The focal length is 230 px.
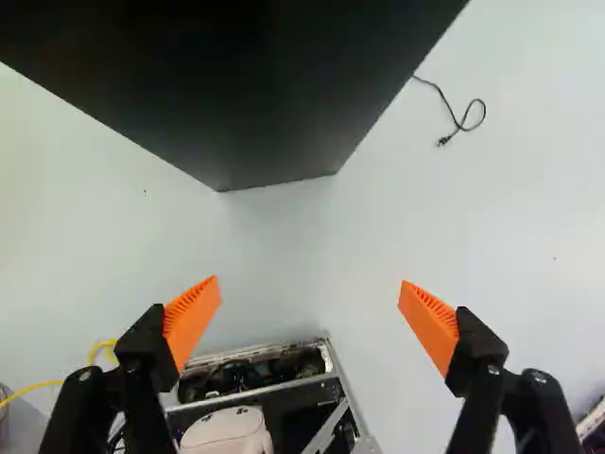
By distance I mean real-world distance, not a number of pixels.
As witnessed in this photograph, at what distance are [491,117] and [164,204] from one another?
1361 millimetres

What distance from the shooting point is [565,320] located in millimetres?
1005

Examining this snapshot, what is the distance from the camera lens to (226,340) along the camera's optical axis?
826mm

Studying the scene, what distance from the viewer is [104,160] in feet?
2.557

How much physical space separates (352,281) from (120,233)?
85.4 centimetres

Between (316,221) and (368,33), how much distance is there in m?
0.641

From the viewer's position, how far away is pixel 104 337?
2.552 feet

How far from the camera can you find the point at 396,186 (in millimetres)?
910

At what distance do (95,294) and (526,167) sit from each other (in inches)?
69.99

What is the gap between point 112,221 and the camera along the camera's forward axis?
782mm

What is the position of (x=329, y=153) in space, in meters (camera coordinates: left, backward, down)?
(-0.046, -0.624, -0.231)

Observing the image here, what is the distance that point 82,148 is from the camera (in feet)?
2.529

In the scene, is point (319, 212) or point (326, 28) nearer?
point (326, 28)

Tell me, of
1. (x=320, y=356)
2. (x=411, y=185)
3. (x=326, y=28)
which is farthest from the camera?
(x=411, y=185)

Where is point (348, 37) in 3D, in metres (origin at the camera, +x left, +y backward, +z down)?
(-0.039, -0.248, -0.222)

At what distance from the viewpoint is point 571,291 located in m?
1.006

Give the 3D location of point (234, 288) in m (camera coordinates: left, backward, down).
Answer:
(0.285, -0.828, 0.188)

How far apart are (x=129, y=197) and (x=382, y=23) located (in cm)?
91.0

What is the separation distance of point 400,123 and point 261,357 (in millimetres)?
1027

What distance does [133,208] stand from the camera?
0.790m

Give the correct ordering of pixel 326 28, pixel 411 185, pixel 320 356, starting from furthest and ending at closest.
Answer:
1. pixel 411 185
2. pixel 320 356
3. pixel 326 28

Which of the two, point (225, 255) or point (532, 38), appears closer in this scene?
point (225, 255)

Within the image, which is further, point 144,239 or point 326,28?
point 144,239
